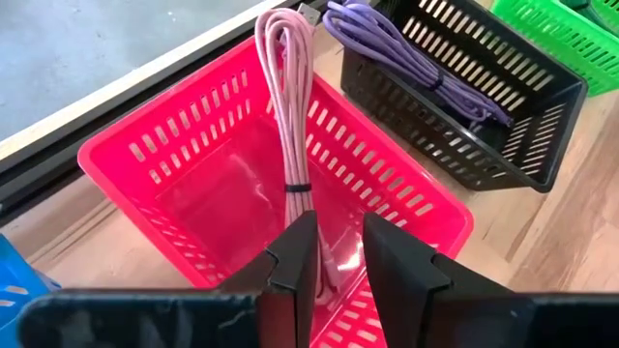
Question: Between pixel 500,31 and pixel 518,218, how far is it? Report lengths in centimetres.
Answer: Best guess: 13.8 centimetres.

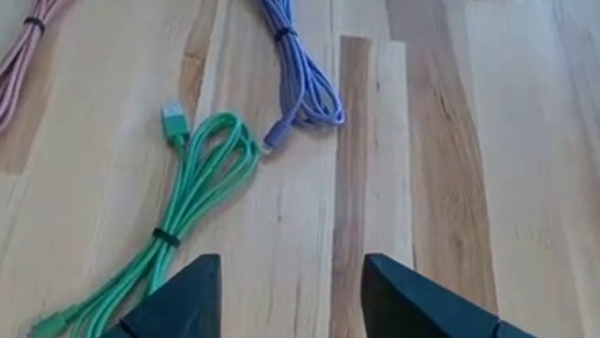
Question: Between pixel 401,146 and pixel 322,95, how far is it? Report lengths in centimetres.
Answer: Best guess: 5.7 centimetres.

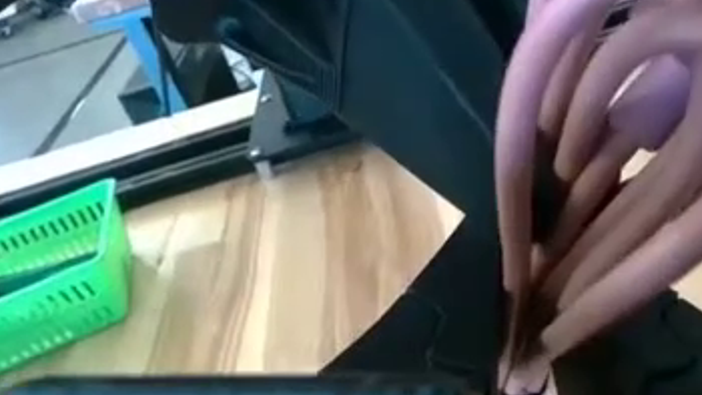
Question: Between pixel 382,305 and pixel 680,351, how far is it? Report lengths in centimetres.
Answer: Best guess: 34.4 centimetres.

